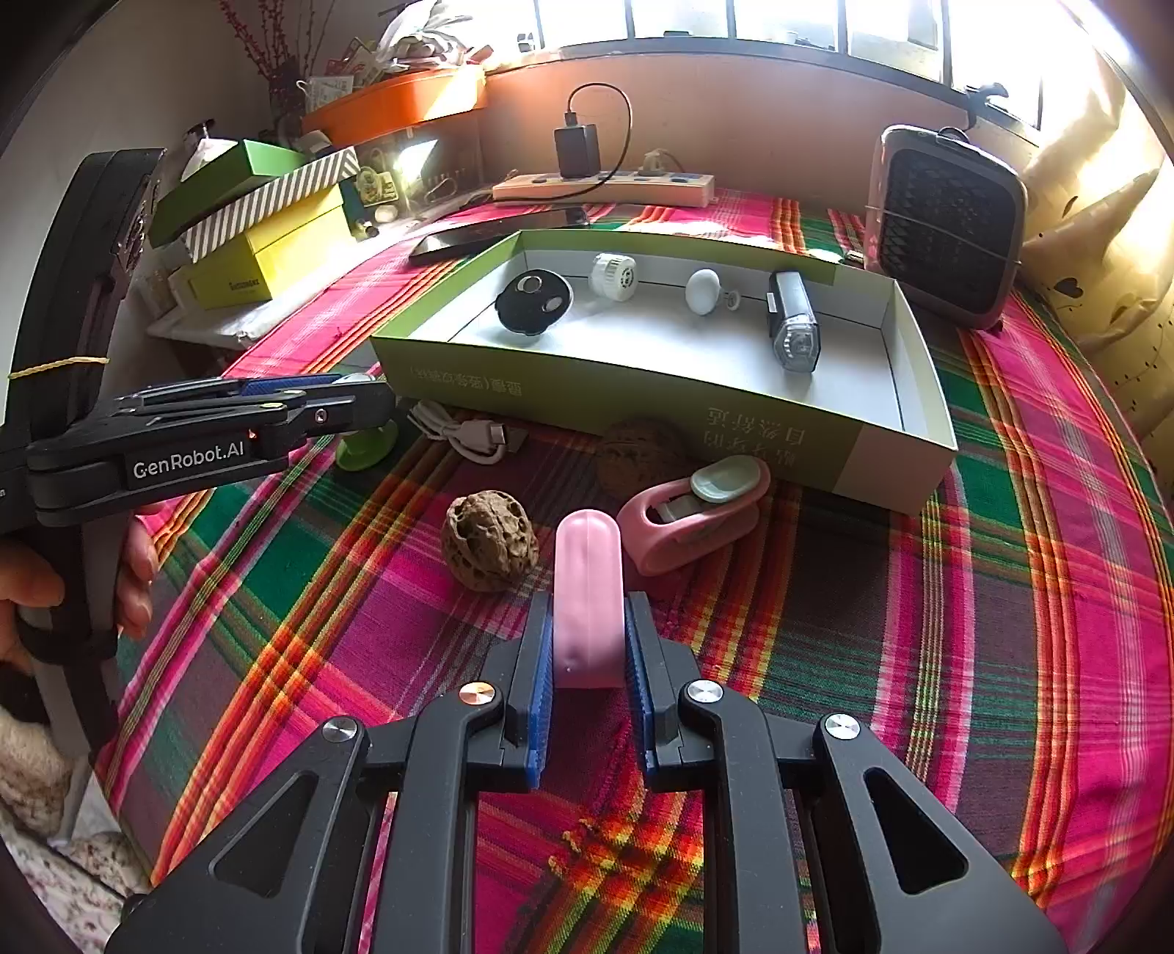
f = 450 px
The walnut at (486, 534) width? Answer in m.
That'd be about 0.028m.
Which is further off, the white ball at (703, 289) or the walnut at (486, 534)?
Probably the white ball.
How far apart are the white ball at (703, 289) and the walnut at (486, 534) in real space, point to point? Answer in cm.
Just about 17.7cm.
